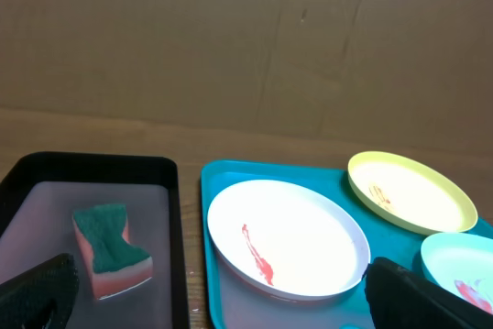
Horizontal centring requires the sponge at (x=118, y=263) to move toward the right.
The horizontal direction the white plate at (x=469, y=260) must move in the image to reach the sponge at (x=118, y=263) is left.
